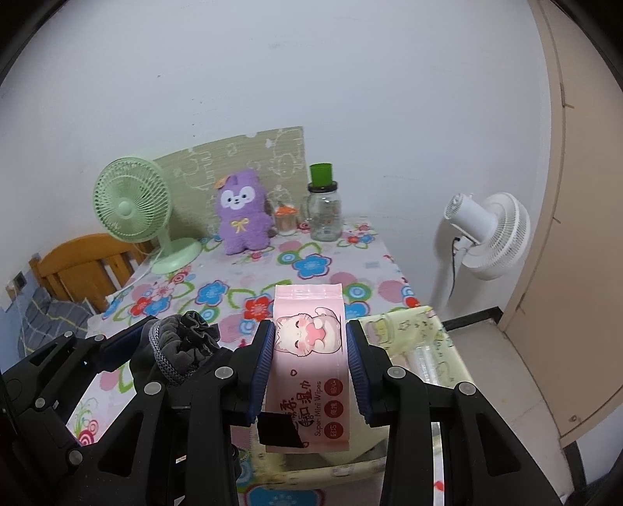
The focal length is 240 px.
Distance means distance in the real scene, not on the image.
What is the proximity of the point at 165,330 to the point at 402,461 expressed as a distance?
0.121 metres

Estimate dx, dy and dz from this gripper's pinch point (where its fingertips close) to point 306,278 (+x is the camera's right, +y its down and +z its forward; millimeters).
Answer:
(-8, -13, 351)

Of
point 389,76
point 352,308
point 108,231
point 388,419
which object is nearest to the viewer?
point 388,419

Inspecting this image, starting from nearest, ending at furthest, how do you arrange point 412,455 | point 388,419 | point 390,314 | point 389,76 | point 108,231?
1. point 412,455
2. point 388,419
3. point 390,314
4. point 108,231
5. point 389,76

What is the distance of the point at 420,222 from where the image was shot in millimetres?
744

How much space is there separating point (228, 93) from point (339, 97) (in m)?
0.296

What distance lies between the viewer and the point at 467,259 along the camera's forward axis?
2.086 ft

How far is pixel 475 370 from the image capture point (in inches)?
35.95

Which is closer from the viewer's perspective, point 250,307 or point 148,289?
point 250,307

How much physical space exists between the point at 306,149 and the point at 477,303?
1130mm

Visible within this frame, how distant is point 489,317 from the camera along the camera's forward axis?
1.126 metres

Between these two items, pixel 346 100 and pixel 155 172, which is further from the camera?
pixel 346 100

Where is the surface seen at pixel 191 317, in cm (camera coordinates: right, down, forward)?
(-6.5, 2.8, 11.8)

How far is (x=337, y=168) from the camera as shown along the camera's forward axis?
63.6cm

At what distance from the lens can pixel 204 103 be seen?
495 millimetres

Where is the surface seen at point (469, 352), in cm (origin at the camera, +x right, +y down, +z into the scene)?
(84.0, 45.2, 100.6)

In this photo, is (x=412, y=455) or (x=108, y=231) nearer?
(x=412, y=455)

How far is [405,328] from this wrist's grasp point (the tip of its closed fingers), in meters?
0.170

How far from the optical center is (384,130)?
57.7cm

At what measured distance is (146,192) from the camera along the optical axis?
416 mm

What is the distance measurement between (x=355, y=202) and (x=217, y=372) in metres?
0.682

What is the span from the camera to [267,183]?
0.648 metres

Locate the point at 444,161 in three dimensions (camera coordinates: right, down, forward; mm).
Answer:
(429, -336, 625)

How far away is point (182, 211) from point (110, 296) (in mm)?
343

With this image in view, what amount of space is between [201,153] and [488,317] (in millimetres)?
1610

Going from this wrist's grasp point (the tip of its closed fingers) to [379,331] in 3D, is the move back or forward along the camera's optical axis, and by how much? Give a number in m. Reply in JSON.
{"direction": "forward", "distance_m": 0.124}

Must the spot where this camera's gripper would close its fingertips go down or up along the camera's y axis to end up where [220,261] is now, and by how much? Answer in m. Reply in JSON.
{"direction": "up", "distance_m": 0.050}
